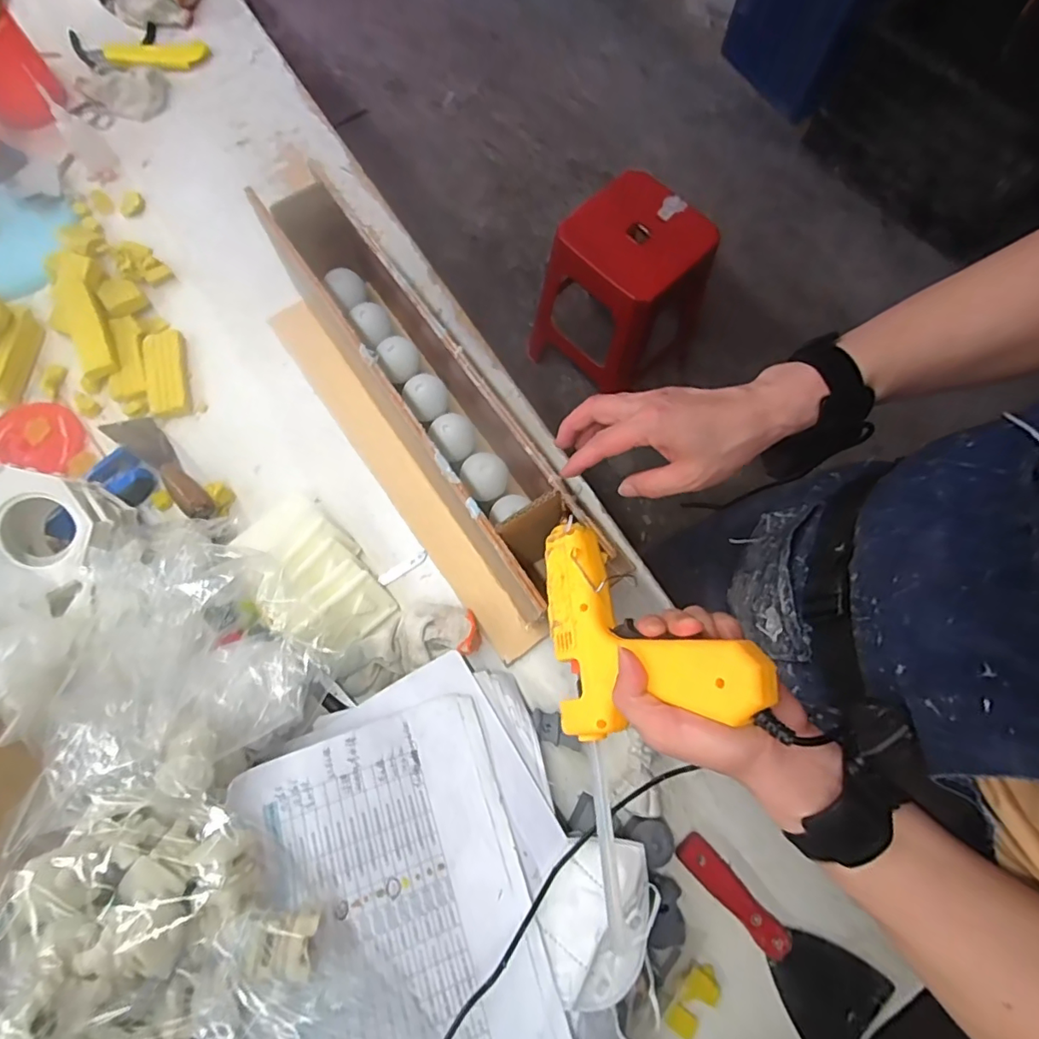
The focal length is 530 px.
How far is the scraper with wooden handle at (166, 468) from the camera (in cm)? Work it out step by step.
Opposite edges: (121, 421), (215, 514)
Real span ~ 14.9 cm
Apparent span = sqrt((215 - 121)**2 + (514 - 421)**2) = 132 px
Depth = focal length * real span / apparent span = 530 * 14.9 / 132 = 59.8 cm
